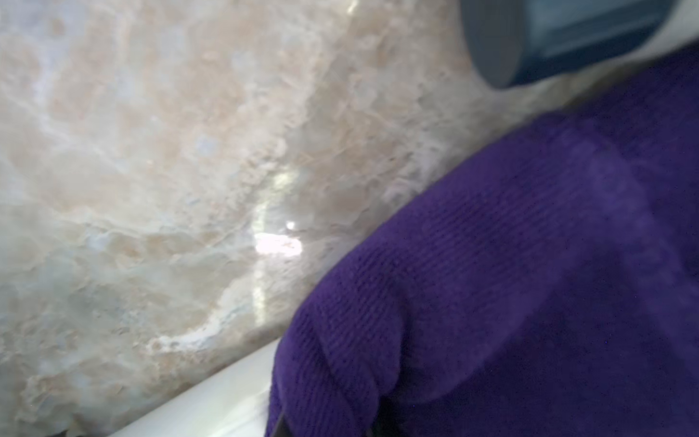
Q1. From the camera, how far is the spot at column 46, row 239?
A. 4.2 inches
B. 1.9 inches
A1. A

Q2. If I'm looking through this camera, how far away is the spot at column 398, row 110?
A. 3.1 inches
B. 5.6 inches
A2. A

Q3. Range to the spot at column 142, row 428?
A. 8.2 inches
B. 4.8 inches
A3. B

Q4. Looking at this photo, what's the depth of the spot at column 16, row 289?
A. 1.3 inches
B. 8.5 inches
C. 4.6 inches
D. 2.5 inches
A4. C

